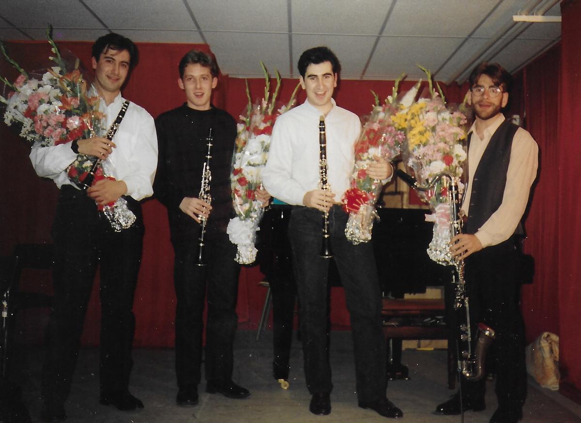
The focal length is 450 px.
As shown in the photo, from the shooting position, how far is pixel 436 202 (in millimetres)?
2424

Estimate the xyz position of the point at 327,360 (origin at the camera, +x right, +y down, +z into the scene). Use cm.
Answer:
(20, 81, 245)

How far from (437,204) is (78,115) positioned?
1.96 m

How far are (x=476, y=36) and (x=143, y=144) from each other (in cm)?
312

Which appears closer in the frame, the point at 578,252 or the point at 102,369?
the point at 102,369

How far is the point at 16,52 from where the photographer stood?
407cm

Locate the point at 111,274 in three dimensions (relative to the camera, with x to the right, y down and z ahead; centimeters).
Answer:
(-95, 33, 239)

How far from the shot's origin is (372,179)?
2.38 m

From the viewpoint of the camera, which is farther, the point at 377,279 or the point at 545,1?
the point at 545,1

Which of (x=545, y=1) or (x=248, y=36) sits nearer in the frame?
(x=545, y=1)

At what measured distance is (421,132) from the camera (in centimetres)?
239

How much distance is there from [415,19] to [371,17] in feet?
1.19

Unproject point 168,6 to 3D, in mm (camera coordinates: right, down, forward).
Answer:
(-943, -1581, 3484)

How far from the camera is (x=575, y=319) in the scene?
10.00 feet

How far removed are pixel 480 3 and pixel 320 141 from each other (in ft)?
6.67

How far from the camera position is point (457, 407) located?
98.4 inches

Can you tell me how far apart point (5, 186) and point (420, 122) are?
347 cm

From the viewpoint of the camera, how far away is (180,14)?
3621 mm

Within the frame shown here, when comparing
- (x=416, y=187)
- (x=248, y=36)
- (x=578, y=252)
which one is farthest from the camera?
(x=248, y=36)

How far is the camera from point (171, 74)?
414cm

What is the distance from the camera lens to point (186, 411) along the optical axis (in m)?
2.46

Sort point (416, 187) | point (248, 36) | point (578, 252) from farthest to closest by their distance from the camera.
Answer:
point (248, 36), point (578, 252), point (416, 187)

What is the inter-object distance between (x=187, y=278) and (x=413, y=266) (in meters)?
1.55
